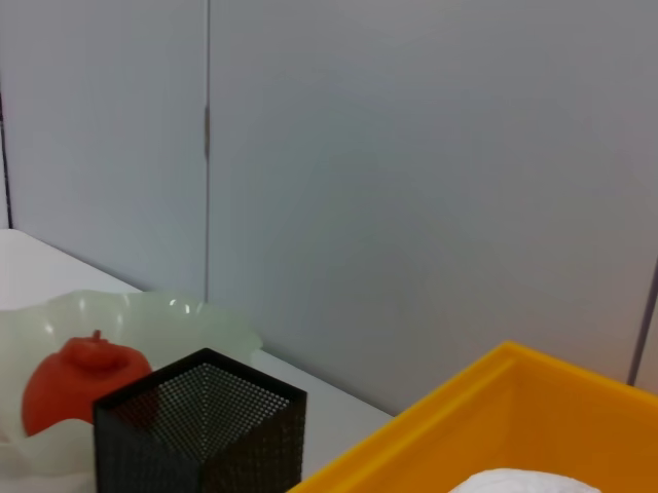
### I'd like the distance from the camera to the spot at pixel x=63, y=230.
78.7 centimeters

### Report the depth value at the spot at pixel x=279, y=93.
51.6 centimeters

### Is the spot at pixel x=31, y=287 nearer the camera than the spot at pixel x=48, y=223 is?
yes

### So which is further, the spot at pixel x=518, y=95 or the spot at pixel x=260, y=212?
the spot at pixel x=260, y=212

